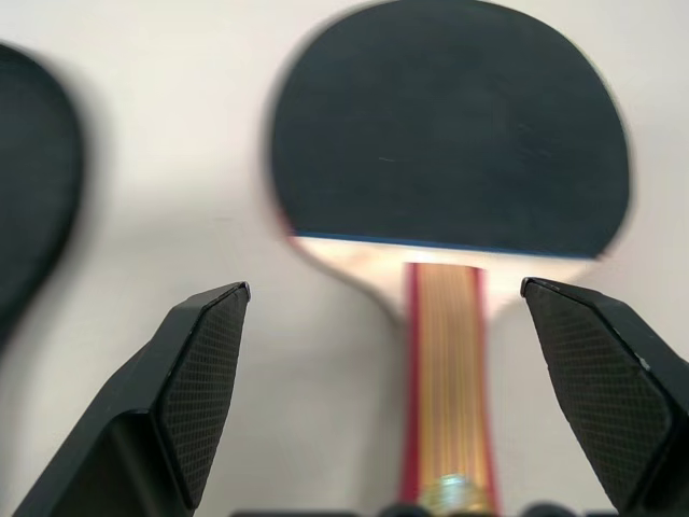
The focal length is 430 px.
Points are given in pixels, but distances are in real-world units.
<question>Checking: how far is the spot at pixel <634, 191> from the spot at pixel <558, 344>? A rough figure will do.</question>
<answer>13 cm</answer>
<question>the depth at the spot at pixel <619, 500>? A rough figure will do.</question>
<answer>7 cm</answer>
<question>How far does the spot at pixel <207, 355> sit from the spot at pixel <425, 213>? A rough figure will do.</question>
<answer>11 cm</answer>
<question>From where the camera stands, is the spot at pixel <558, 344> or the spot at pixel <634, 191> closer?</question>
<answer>the spot at pixel <558, 344></answer>
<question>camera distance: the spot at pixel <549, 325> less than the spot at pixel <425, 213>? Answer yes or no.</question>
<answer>yes</answer>
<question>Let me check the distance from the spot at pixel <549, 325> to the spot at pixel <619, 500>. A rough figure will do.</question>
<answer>4 cm</answer>
